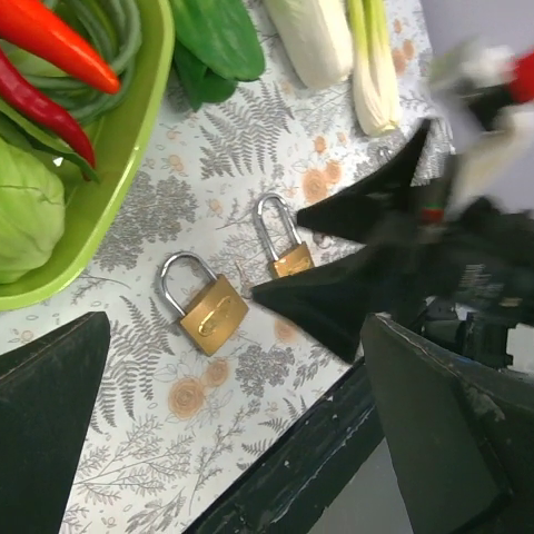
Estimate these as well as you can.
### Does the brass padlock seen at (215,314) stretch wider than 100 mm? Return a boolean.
false

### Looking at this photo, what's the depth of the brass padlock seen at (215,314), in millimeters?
424

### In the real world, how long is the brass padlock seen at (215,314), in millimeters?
98

